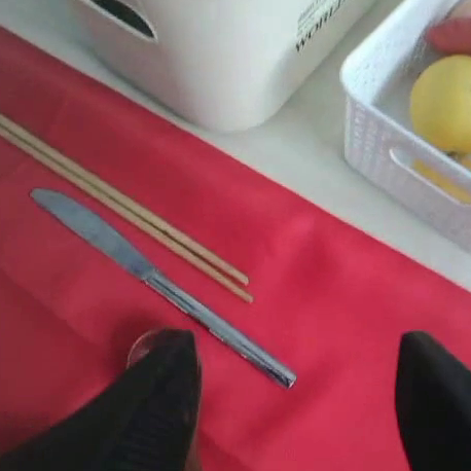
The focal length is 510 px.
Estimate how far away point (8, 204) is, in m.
0.329
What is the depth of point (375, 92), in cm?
33.6
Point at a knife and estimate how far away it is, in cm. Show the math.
Position in the image: (165, 287)
Edges: (38, 188), (295, 379)
Size in pixels = √((295 − 38)² + (379 − 188)²) = 320 px
True size ≈ 20.6 cm
Distance from the camera = focal length × true size / size in pixels = 510 × 20.6 / 320 = 32.8 cm
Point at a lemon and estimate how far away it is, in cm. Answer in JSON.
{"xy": [457, 103], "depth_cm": 30.4}
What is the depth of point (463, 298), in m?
0.311
